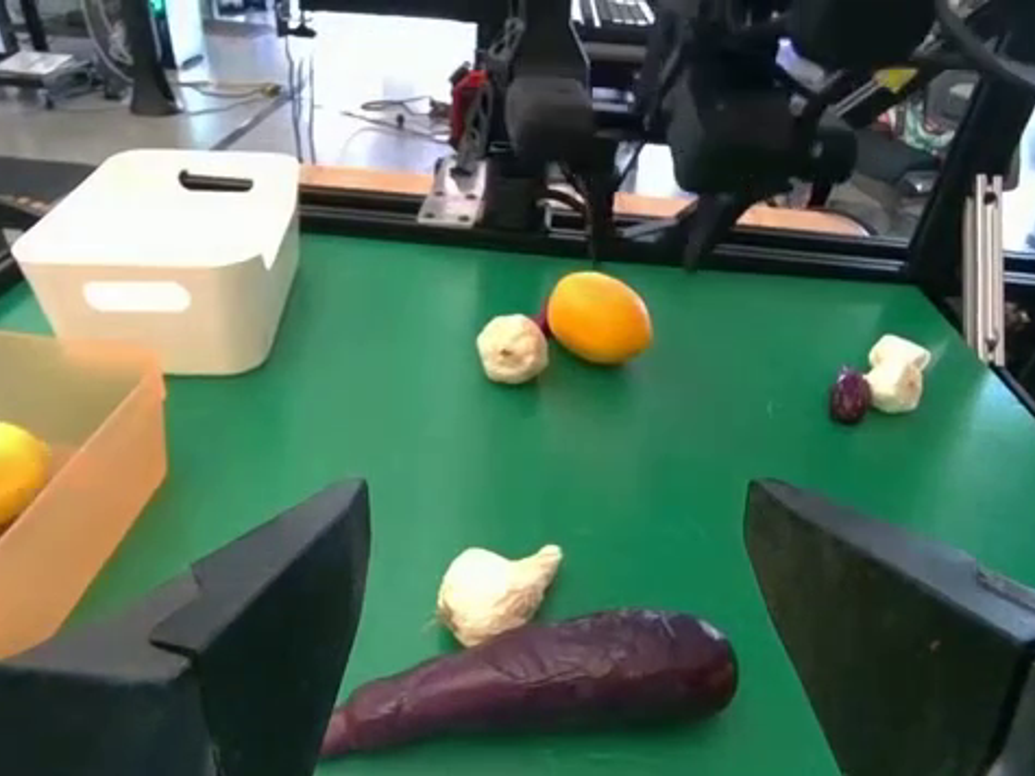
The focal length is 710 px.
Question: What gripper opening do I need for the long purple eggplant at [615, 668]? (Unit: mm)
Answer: approx. 35 mm

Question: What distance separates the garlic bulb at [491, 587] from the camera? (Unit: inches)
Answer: approx. 11.2 in

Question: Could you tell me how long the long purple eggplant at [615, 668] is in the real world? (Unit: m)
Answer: approx. 0.144 m

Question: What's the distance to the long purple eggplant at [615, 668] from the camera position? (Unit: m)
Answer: approx. 0.255 m

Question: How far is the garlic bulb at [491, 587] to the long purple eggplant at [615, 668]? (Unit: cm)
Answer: approx. 5.8 cm

